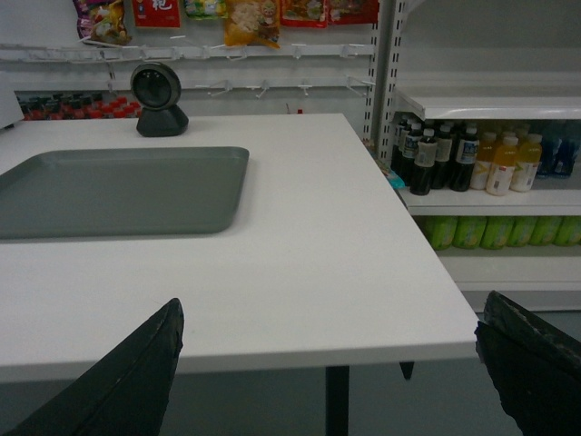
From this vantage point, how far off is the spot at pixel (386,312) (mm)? 307 mm.
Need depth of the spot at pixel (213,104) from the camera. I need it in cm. 128.4 cm.
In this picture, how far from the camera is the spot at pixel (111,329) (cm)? 29.2 cm.
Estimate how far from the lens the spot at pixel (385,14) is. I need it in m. 1.175 m.
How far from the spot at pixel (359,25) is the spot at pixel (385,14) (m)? 0.093 m.
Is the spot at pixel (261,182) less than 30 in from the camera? Yep.
